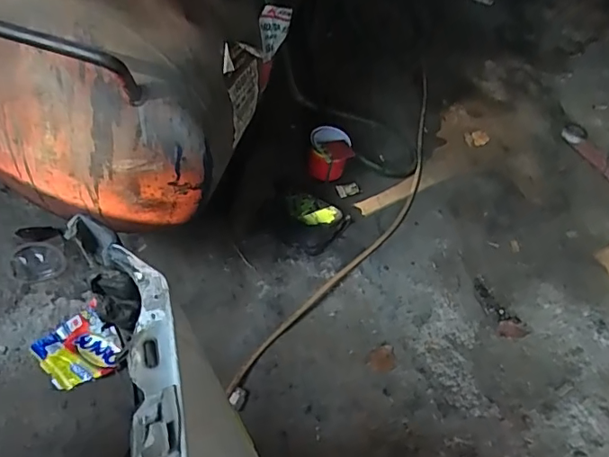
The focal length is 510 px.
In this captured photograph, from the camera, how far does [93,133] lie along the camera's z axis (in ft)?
1.512

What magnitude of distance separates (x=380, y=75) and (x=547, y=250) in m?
0.531

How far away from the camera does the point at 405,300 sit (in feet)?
2.571

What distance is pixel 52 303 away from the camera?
0.706 m

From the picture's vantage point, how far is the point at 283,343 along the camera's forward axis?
28.75 inches

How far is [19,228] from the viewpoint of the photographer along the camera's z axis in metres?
0.727

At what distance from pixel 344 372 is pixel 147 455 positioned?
58.7cm

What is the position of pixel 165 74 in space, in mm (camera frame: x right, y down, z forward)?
(-123, -136, 445)

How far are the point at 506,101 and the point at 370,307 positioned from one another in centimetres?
66.1

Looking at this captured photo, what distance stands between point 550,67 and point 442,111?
0.412 m

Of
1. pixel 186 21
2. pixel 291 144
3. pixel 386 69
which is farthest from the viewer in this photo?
pixel 386 69

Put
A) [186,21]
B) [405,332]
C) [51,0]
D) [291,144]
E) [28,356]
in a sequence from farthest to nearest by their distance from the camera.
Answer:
[291,144] > [405,332] > [28,356] > [186,21] > [51,0]

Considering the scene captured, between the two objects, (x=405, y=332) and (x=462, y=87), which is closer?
(x=405, y=332)

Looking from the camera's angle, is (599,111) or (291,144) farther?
(599,111)

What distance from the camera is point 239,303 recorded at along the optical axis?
30.03 inches

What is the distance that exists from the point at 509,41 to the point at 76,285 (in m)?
1.278

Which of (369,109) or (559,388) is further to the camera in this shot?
(369,109)

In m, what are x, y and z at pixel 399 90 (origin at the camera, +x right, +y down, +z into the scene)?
(0.211, -0.306, 1.118)

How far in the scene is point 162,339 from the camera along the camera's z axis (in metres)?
0.182

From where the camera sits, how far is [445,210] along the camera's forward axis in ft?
3.009

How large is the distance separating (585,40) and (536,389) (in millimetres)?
1089

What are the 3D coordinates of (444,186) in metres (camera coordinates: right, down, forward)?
(0.266, -0.079, 0.956)

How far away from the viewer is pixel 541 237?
91.9 centimetres
